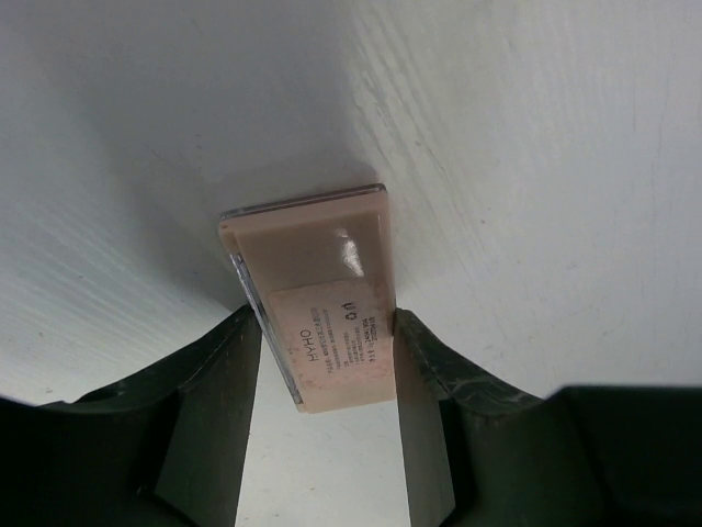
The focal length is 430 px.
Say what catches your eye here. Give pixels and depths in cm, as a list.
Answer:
- pink palette (318, 284): 12.8 cm

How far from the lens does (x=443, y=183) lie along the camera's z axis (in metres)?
0.13

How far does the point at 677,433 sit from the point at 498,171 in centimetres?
10.7

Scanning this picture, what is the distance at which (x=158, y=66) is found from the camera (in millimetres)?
90

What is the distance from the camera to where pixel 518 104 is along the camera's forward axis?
0.373 ft

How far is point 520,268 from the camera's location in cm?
16.2

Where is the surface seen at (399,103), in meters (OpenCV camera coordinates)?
(0.014, -0.041, 0.107)

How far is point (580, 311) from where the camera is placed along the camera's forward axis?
0.19m

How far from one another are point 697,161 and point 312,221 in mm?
130

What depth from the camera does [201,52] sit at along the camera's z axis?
90 mm

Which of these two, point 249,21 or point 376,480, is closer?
point 249,21

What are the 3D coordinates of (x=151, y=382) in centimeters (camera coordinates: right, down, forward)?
(-3.6, 2.2, 8.1)

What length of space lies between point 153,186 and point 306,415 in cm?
13.9

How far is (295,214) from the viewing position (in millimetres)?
115

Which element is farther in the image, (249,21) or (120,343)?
(120,343)

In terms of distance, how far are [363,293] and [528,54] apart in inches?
3.02

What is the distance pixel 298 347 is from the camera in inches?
5.70

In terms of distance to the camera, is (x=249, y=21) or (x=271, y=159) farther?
(x=271, y=159)
